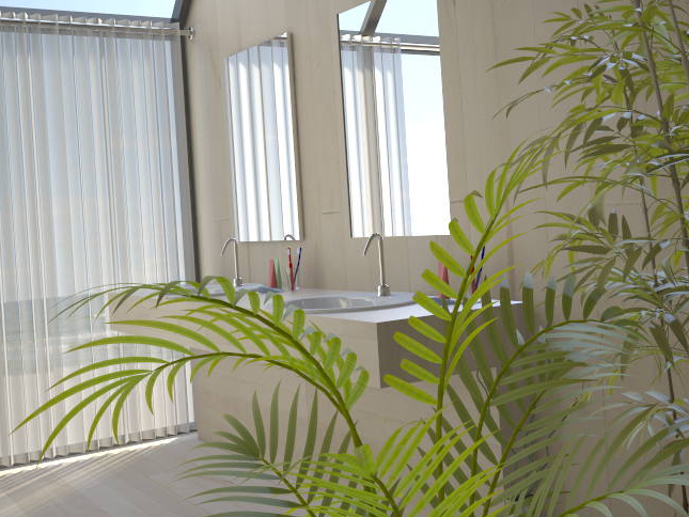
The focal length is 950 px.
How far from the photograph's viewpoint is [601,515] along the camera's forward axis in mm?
2595

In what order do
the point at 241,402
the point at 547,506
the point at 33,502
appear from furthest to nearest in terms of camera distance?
the point at 241,402
the point at 33,502
the point at 547,506

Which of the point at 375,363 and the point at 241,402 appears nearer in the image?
the point at 375,363

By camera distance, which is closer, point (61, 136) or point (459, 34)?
point (459, 34)

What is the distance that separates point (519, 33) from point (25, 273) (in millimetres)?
2762

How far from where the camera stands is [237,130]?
444 centimetres

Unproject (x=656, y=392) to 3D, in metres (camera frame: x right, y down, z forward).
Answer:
(0.58, 0.25, 1.73)

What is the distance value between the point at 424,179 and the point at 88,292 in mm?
2102

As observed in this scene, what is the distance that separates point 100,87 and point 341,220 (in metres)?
1.64

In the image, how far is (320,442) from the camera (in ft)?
12.2

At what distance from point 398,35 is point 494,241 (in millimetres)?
863

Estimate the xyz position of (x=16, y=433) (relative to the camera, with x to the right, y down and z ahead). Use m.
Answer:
(-1.49, 0.80, 4.52)

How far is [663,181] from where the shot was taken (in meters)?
2.30

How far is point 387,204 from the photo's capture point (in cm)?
343

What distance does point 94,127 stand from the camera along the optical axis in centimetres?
470

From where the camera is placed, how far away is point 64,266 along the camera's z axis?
15.1ft

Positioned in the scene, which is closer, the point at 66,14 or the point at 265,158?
the point at 265,158

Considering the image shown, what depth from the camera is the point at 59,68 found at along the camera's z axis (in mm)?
4548

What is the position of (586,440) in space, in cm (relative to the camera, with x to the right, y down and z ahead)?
(68, 51, 262)

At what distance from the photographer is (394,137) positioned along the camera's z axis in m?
3.35

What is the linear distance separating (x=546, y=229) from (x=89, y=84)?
2746 millimetres

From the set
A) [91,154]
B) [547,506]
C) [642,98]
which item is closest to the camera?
[547,506]

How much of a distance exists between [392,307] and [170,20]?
272 centimetres
